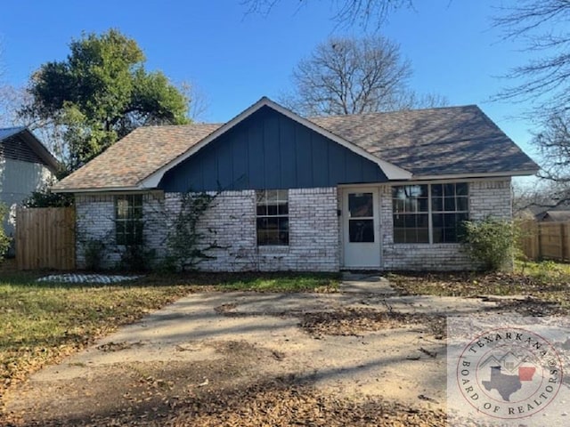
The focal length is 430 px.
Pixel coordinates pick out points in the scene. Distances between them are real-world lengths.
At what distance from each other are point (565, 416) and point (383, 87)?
29877mm

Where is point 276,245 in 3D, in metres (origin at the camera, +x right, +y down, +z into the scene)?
(-0.23, 0.88, 12.00)

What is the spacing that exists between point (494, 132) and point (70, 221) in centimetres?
1350

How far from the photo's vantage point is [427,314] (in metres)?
6.80

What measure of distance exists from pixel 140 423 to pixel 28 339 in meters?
3.33

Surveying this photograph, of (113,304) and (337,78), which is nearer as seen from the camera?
(113,304)

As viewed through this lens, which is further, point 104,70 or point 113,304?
point 104,70

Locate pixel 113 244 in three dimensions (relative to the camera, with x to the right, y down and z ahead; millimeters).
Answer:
(-5193, 931, 13094)

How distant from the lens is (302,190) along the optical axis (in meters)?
11.8

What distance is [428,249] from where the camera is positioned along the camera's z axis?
1168cm

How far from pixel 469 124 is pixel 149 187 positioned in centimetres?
1017

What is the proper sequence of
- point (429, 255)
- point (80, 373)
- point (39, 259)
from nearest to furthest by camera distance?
point (80, 373)
point (429, 255)
point (39, 259)

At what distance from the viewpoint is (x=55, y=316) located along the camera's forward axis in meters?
7.11

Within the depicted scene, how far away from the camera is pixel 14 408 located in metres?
3.73

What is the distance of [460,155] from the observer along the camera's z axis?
11922 mm

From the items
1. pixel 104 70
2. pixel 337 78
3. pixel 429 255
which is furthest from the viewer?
pixel 337 78

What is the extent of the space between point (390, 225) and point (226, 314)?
248 inches

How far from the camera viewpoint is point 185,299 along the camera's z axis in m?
8.51

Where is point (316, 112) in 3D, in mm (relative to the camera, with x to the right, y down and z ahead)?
(2292, -7329, 31344)

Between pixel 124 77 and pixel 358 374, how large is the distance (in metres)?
24.4

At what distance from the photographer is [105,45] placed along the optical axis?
79.7 ft

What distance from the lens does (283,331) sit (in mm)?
6016
